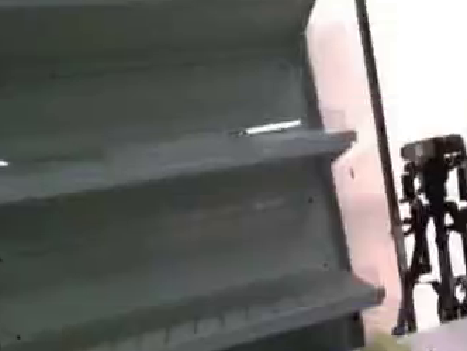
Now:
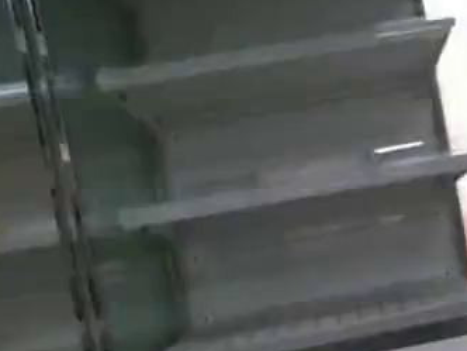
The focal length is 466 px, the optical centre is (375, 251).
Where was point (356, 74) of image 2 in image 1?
[210, 32]
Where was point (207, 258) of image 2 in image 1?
[18, 258]
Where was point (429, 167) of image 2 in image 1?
[301, 146]
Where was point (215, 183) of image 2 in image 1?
[26, 162]
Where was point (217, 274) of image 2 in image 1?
[33, 277]
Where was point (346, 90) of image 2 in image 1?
[200, 53]
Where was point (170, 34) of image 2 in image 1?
out of view
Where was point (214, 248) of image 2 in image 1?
[28, 245]
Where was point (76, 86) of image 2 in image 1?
out of view
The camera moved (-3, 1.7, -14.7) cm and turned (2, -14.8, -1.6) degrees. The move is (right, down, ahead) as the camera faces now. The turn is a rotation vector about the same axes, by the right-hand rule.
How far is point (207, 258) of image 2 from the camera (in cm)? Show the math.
Same point in image 1: (18, 258)
Lens distortion: too large to triangulate
Depth ≈ 144.1 cm
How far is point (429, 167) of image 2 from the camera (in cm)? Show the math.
Same point in image 1: (301, 146)
Lens distortion: small
Without the rotation = (301, 146) rotated by (-2, 14.8, 1.6) degrees = (425, 163)
Shift in x = 425 − 429 = -4 px, too small to triangulate
Depth ≈ 113.4 cm
